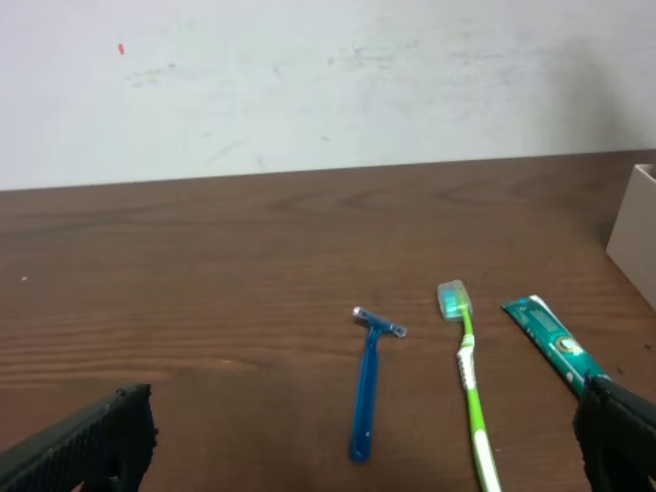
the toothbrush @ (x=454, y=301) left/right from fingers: Right 0.080 meters
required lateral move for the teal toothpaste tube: Right
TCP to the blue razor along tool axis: 0.215 meters
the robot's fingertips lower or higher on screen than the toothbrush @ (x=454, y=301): Lower
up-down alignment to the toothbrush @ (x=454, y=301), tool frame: Down 0.125 meters
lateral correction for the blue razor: Right
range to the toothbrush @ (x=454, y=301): 0.359 meters
